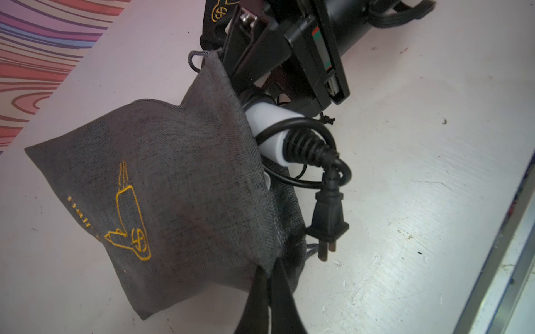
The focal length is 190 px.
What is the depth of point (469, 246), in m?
0.174
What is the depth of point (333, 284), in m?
0.190
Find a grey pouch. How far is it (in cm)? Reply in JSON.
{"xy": [155, 175], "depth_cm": 14.0}
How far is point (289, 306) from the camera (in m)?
0.065
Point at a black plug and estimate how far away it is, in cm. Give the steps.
Pixel: (327, 226)
Edges: (319, 258), (339, 185)
Size in pixels = √((339 − 319)² + (258 − 185)²) = 76 px
Actual size ≈ 4.2 cm
Distance = focal length × actual size ÷ size in pixels = 190 × 4.2 ÷ 76 = 10.5 cm
